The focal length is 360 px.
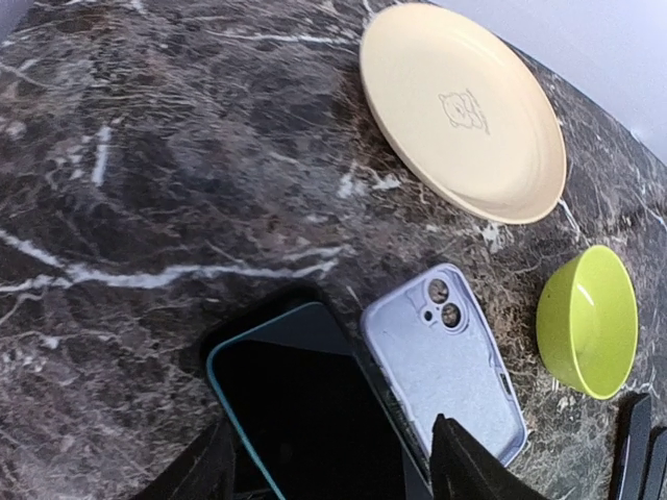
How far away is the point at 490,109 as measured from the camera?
26.7 cm

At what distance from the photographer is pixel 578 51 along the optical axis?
32.6 cm

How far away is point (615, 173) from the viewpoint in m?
0.34

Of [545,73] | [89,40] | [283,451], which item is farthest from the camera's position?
[545,73]

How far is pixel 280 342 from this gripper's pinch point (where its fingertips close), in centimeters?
8.7

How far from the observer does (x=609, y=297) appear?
0.23m

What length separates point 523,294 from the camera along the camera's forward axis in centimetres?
24.2

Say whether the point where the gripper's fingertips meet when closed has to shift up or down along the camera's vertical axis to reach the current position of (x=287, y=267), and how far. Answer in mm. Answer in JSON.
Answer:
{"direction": "up", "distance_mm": 46}

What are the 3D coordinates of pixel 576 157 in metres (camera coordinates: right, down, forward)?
(0.271, -0.101, 0.310)

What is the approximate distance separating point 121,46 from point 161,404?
0.748 ft

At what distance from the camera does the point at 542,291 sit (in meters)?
0.23

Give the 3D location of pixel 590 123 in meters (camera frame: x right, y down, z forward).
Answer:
(0.334, -0.161, 0.344)

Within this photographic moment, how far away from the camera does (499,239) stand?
0.24 meters

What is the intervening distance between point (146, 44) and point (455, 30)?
25.2 cm

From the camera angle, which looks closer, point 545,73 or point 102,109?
point 102,109

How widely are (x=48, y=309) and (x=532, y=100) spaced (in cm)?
39.6

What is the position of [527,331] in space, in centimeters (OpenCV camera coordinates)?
(15.3, 6.0, 23.6)

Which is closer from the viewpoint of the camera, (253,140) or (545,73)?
(253,140)

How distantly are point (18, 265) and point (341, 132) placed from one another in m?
0.21

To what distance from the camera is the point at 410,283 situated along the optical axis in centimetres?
20.9

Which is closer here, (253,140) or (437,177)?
(253,140)

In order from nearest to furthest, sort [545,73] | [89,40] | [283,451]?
[283,451] < [89,40] < [545,73]

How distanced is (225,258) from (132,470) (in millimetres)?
126

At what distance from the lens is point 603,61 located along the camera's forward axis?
32.5 centimetres

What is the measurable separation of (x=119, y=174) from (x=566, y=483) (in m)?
0.42

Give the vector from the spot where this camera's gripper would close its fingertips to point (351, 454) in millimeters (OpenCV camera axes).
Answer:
(12, 53, 76)

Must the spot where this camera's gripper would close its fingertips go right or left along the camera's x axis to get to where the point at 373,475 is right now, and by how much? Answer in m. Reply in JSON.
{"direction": "right", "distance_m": 0.024}
